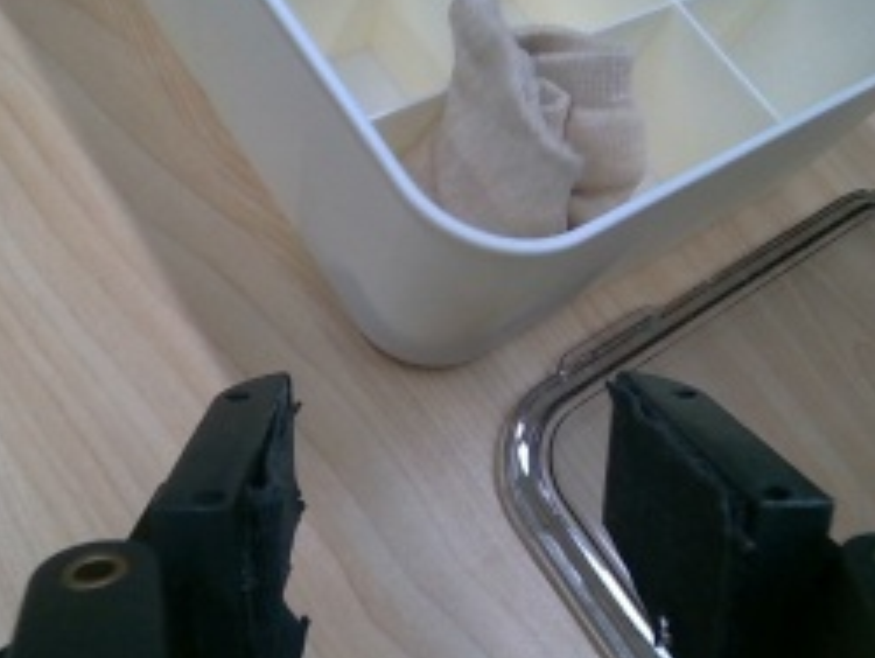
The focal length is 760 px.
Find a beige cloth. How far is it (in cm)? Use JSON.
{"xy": [530, 159], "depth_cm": 16.6}
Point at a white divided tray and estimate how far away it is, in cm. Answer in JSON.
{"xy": [778, 43], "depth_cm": 26.2}
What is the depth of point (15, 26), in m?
0.235
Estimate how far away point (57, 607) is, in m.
0.063
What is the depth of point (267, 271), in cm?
22.0
